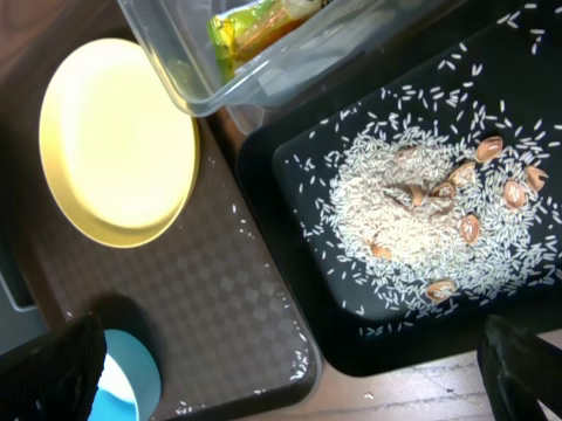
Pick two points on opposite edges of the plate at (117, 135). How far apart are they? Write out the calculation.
Physical span ≈ 18.0 cm
Edges: (58, 69), (169, 223)
Apparent span = √((169 - 58)² + (223 - 69)²) = 190 px
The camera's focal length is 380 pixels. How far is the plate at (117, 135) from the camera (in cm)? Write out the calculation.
Distance from the camera = focal length · physical span / apparent span = 380 · 18.0 / 190 = 36.0 cm
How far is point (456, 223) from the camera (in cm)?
25.5
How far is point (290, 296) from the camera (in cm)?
31.4
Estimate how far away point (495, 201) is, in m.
0.245
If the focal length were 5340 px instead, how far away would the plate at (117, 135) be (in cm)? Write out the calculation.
Distance from the camera = focal length · physical span / apparent span = 5340 · 18.0 / 190 = 505.9 cm
